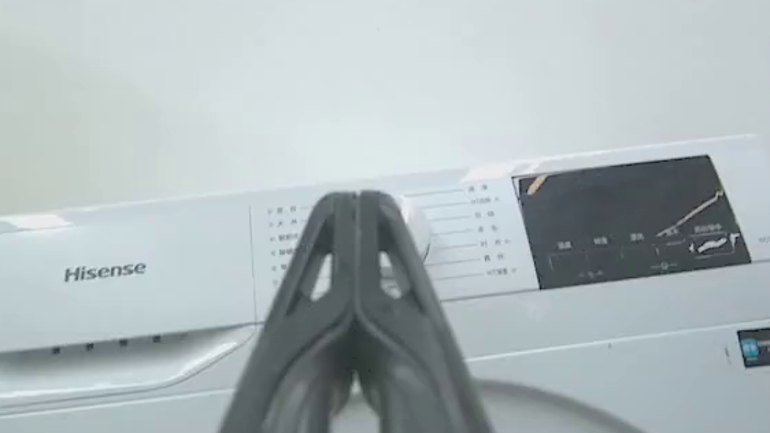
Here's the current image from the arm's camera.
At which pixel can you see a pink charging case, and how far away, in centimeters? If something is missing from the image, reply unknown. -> unknown
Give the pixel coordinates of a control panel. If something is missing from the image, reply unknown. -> column 633, row 222
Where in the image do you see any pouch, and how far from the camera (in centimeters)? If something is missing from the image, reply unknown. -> unknown
